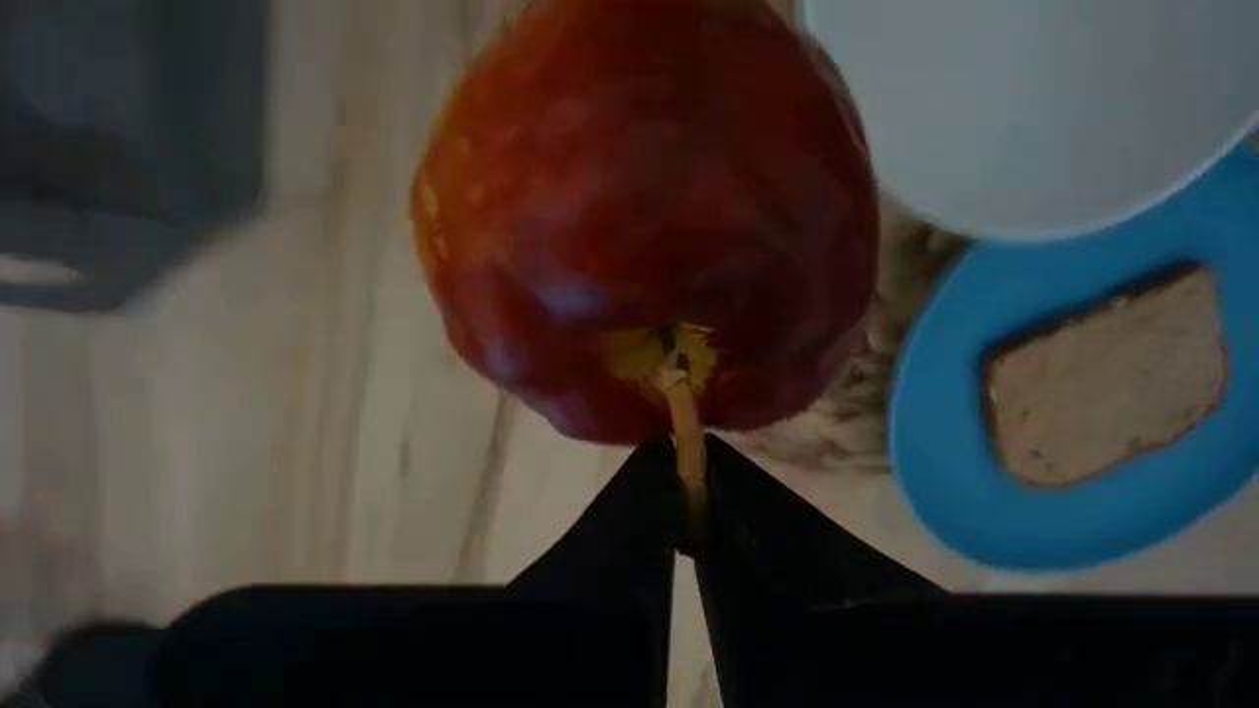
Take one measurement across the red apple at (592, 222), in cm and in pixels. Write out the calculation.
Actual size ≈ 7.6 cm
Opposite edges: (414, 222), (876, 222)
Size in pixels = 876 − 414 = 462 px
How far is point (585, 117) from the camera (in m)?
0.09
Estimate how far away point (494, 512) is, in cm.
31.7
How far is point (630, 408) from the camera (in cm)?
10.6
